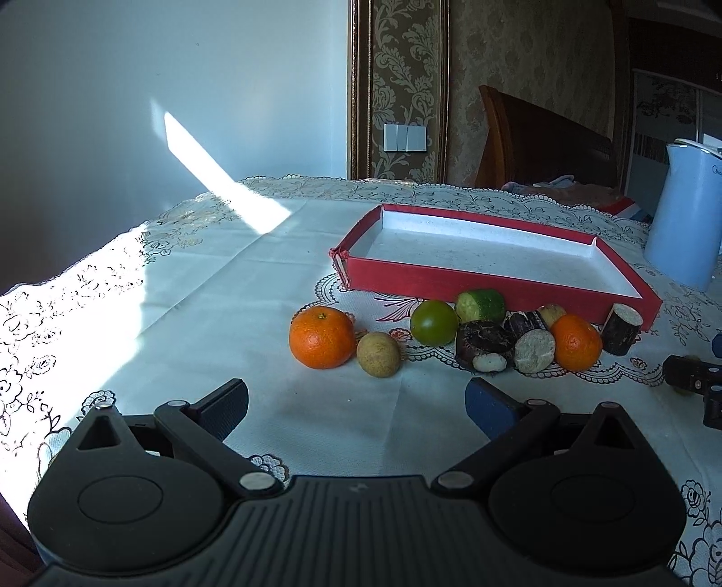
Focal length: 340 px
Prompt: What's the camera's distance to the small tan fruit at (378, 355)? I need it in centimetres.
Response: The depth is 19.9 cm.

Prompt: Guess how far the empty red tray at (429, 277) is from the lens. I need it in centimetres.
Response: It's roughly 27.0 cm from the lens.

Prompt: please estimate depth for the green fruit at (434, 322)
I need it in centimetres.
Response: The camera is 22.4 cm from the green fruit at (434, 322).

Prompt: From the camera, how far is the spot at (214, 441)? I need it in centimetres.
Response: It's about 7.4 cm away.

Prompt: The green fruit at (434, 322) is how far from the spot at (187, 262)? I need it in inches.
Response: 11.3 in

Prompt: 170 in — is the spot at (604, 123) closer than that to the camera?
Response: yes

